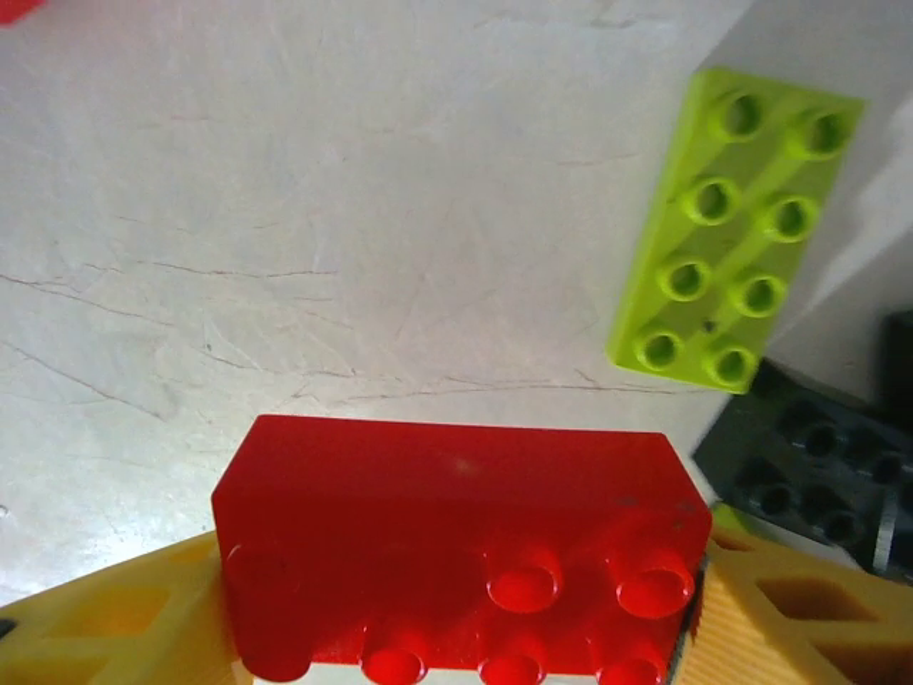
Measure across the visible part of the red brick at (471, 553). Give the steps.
Physical size ≈ 6.3 cm
Edge pixels: (220, 547), (701, 559)
Size in the image = sqrt((701 - 220)^2 + (559 - 547)^2) = 481 px
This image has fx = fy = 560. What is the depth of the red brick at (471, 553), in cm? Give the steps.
Distance from the camera = focal length * physical size / size in the image = 560 * 6.3 / 481 = 7.3 cm
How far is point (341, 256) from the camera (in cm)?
13.1
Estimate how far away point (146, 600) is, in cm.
7.0
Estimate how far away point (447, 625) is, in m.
0.077
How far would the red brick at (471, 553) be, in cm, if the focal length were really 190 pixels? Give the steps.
Distance from the camera = focal length * physical size / size in the image = 190 * 6.3 / 481 = 2.5 cm
